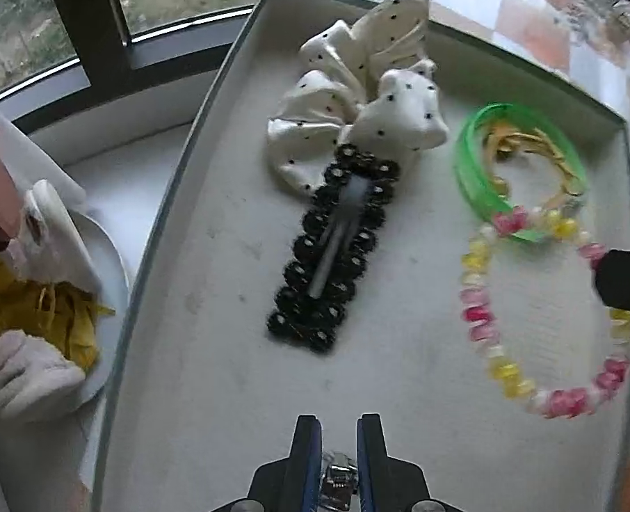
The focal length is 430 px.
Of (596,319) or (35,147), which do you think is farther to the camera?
(35,147)

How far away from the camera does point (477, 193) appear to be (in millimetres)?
188

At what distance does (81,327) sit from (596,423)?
28.42 inches

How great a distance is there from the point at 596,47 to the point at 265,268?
1.067ft

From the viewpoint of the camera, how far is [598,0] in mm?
289

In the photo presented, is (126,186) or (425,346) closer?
(425,346)

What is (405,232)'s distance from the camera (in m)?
0.186

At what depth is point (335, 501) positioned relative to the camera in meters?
0.136

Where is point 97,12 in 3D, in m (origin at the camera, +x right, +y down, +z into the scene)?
(-0.320, -0.369, 0.501)

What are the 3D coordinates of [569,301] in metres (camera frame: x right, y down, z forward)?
(0.130, 0.020, 0.191)

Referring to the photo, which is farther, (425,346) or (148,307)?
(425,346)

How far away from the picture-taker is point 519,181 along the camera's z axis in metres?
0.205

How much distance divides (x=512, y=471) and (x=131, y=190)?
2.660 ft

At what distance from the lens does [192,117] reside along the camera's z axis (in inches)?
32.63

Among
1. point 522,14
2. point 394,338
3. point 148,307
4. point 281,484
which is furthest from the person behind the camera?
point 522,14

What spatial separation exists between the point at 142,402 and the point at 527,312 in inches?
6.88

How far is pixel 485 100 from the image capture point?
0.703 feet

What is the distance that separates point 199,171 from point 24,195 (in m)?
0.495

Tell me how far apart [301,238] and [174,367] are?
0.233 ft

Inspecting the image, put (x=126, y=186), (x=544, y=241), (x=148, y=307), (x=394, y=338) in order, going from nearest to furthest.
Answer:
(x=148, y=307) → (x=394, y=338) → (x=544, y=241) → (x=126, y=186)

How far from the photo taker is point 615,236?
19.0cm

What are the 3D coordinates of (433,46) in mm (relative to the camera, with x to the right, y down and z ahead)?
(59, -110, 199)

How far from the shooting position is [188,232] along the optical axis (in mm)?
176
